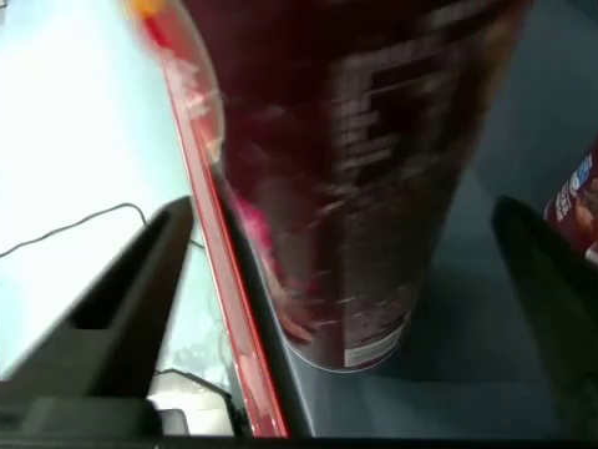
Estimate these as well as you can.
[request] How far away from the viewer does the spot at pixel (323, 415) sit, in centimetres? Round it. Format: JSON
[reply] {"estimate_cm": 16}
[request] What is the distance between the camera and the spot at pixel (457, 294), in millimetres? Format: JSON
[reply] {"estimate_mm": 185}
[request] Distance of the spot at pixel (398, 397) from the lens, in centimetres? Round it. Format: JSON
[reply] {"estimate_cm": 16}
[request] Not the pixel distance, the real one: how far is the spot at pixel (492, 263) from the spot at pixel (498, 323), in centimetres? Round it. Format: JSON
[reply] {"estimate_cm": 3}
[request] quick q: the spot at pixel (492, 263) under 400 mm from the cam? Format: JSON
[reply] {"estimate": true}
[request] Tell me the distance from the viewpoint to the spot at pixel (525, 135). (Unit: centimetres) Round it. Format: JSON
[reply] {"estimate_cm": 24}
